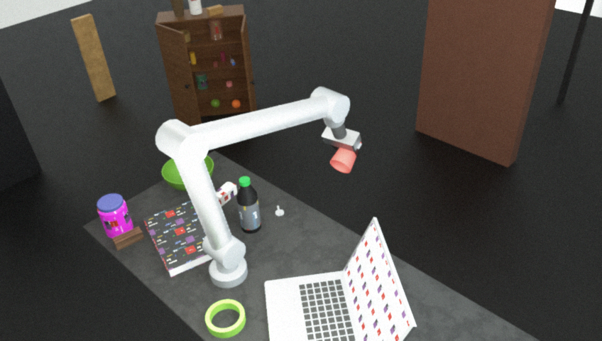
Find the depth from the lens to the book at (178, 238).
1.47 meters

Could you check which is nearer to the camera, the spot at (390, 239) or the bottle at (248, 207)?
The bottle at (248, 207)

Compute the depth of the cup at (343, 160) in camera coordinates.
1.55 meters

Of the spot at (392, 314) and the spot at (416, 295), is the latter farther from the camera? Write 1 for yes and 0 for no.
1

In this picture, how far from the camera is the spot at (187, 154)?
1.05 meters

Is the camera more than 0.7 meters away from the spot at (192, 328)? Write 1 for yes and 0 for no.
1

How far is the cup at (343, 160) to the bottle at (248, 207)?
0.33 meters

